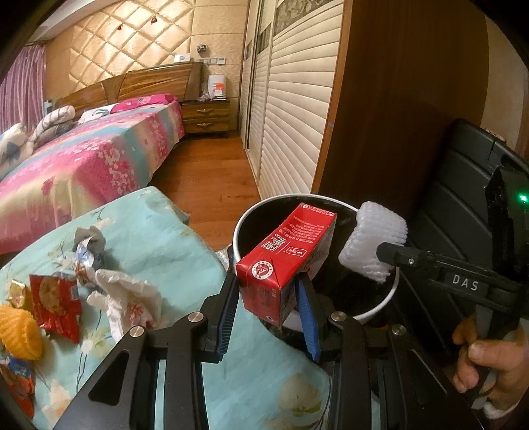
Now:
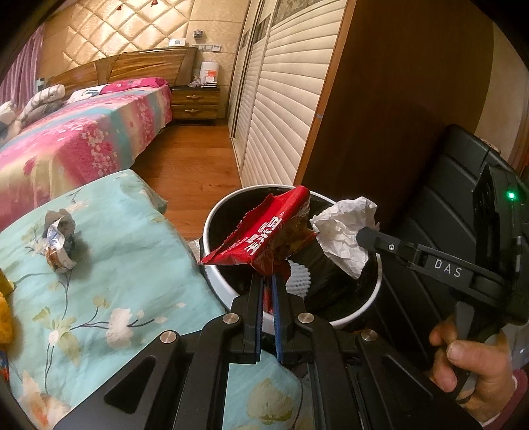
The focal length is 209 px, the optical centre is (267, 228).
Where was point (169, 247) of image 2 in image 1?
[199, 258]
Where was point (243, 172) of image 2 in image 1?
[260, 182]
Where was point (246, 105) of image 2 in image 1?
[257, 116]
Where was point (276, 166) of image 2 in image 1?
[292, 174]
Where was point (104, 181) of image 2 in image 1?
[128, 199]
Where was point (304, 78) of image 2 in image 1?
[312, 86]
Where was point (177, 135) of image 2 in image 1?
[191, 149]
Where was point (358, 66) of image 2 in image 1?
[361, 72]
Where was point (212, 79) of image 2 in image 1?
[221, 92]
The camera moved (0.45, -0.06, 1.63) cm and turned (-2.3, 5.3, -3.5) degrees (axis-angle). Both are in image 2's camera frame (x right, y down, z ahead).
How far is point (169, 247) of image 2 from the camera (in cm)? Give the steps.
In image 1: (199, 258)
Lens distortion: too large to triangulate
Estimated depth ~ 19.4 cm
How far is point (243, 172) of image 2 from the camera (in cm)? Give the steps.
In image 1: (260, 182)
Lens distortion: small
Corrected for the turn = (260, 182) rotated by (2.3, -5.3, 3.5) degrees = (244, 172)
Disparity in x = 244 - 243 = 1 px, too small to triangulate
Estimated depth ~ 107.9 cm
